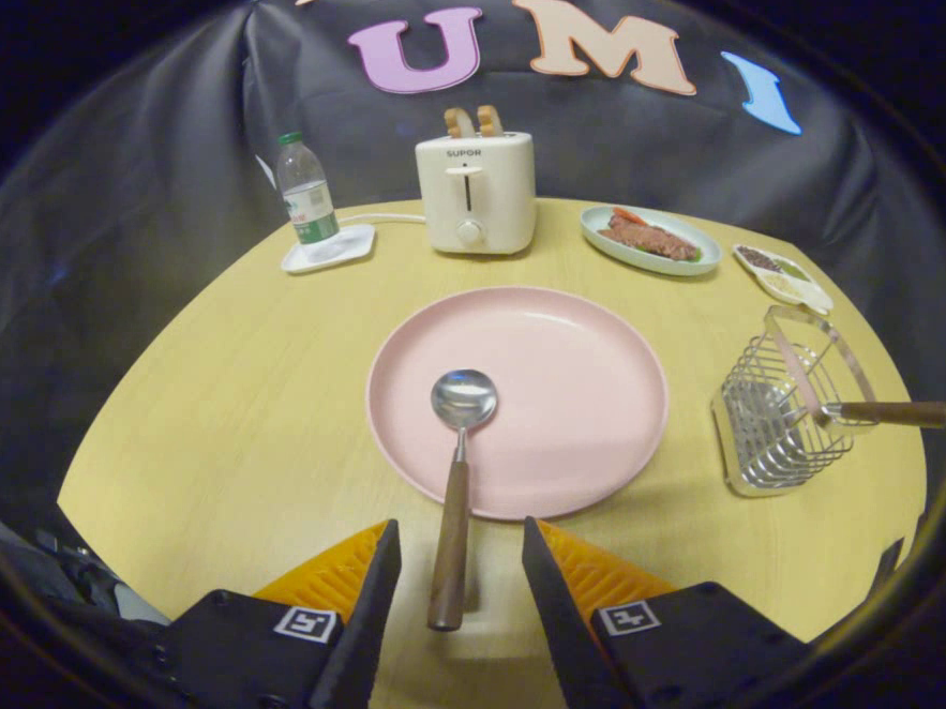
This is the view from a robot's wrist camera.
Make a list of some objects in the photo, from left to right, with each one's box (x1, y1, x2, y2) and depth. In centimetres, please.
- plastic bottle: [275, 132, 340, 244], 34.2 cm
- white coaster: [281, 224, 375, 274], 48.8 cm
- pink plate: [366, 287, 669, 519], 24.2 cm
- white toaster: [415, 132, 536, 254], 32.5 cm
- utensil with wooden handle: [427, 369, 497, 632], 23.7 cm
- oval plate: [581, 206, 723, 275], 44.4 cm
- cooked meat: [599, 212, 700, 260], 33.9 cm

